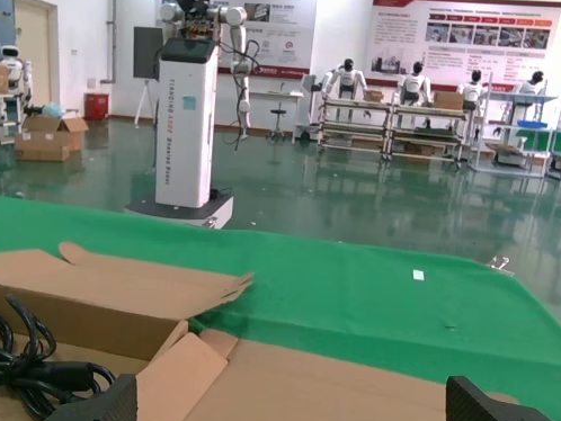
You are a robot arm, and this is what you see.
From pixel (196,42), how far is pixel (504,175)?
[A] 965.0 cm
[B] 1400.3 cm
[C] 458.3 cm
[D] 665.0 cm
C
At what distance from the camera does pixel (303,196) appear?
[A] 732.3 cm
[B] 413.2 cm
B
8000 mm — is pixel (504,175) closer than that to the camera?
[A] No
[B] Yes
B
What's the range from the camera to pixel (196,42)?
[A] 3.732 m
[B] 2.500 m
B
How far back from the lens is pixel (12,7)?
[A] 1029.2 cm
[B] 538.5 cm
B
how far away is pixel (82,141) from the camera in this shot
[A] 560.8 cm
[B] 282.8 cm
A
